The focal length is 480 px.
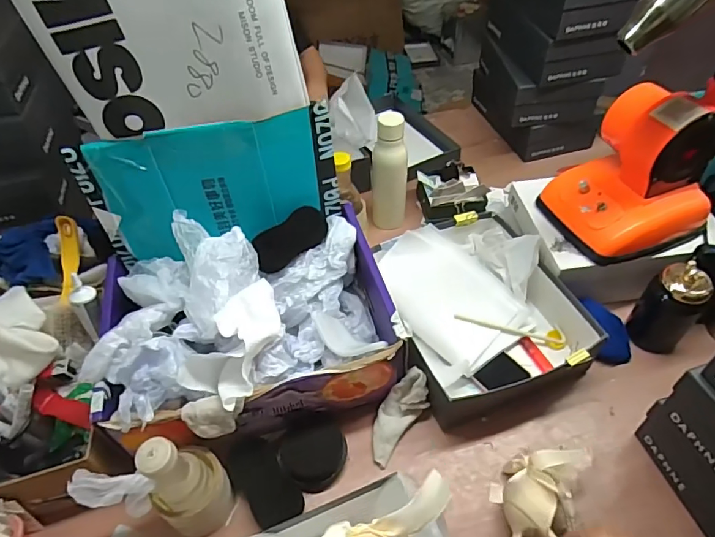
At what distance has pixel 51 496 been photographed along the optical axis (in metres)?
0.636

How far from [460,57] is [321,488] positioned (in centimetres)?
256.6

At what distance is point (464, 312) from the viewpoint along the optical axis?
0.777 meters

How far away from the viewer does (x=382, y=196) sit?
946 millimetres

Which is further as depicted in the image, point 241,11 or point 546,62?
point 546,62

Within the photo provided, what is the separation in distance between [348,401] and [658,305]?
0.485 meters

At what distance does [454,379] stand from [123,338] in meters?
0.468

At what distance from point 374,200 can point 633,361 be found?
0.528 metres

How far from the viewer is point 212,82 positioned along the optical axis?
2.027 ft

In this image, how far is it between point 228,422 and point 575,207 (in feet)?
1.983

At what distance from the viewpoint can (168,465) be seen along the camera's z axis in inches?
20.36

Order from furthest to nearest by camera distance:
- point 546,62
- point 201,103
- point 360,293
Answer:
point 546,62 > point 360,293 > point 201,103

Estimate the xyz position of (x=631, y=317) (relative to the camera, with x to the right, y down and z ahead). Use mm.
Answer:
(433, 78, 766)

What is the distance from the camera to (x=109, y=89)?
59.7cm

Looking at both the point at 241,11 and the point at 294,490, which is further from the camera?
the point at 294,490

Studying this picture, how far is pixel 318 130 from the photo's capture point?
70.1 cm

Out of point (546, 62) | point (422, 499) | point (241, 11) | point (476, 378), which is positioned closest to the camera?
point (422, 499)

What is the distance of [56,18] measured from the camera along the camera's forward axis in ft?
1.754

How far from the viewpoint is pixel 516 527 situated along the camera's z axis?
1.868ft

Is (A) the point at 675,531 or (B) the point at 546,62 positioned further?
(B) the point at 546,62

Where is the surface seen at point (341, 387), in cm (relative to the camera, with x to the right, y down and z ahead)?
(-2.1, 16.2, 66.5)

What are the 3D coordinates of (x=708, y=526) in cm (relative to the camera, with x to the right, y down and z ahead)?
(42.2, 31.0, 58.3)

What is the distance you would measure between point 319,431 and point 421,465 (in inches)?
5.88
